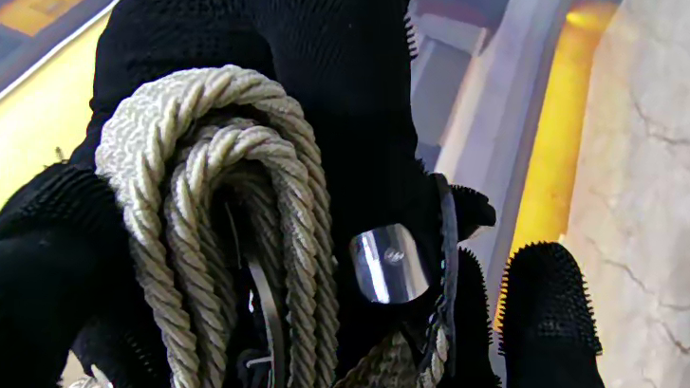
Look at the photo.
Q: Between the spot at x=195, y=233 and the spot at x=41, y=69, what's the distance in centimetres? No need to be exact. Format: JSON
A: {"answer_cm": 62}
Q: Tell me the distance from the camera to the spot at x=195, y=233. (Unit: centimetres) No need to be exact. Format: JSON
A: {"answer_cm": 9}
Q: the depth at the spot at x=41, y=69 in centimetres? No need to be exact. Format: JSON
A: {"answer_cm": 60}
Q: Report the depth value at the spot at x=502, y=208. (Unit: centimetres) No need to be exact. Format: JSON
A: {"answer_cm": 62}
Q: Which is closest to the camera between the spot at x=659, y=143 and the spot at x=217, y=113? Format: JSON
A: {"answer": "spot at x=217, y=113"}
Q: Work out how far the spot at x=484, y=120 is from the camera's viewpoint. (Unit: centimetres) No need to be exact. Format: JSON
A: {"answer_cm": 71}
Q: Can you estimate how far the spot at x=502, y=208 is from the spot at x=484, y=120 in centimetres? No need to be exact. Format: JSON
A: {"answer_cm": 14}
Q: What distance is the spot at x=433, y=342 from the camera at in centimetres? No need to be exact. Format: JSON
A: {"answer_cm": 10}
